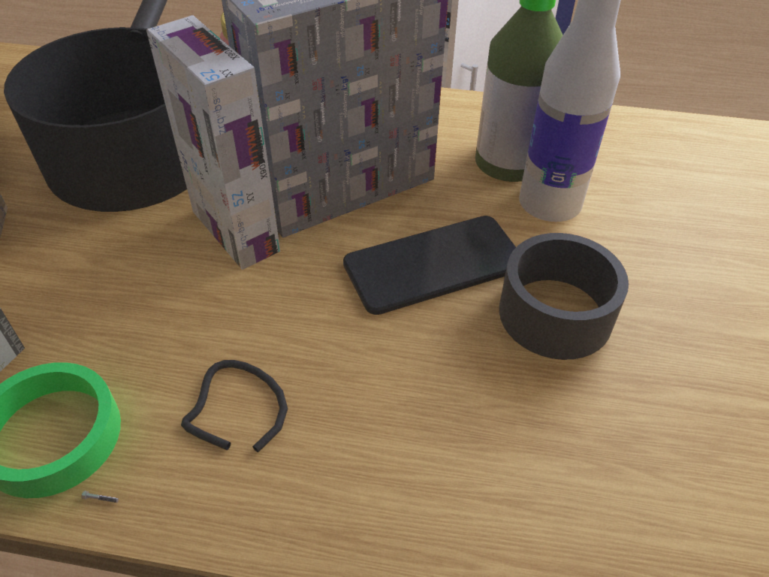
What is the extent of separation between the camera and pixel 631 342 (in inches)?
21.71

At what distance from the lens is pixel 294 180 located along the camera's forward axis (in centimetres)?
58.9

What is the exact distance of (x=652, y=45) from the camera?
8.575 feet

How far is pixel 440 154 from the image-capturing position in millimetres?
713

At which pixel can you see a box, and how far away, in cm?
[218,137], 49.9 cm

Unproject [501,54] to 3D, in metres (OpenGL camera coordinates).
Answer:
(0.101, 0.202, -0.602)

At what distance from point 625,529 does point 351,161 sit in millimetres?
361

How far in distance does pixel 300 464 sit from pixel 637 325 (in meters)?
0.290

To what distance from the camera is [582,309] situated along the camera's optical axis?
1.882ft

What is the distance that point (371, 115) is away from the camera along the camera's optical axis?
587 mm

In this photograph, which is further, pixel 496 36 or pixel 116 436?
pixel 496 36

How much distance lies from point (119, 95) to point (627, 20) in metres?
2.504

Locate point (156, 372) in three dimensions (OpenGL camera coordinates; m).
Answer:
(-0.173, -0.063, -0.528)

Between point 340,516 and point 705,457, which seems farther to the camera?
point 705,457

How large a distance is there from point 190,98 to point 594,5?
0.992 ft

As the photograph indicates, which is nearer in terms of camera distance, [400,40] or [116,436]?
[116,436]

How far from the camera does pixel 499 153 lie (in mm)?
664

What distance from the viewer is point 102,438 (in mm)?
467
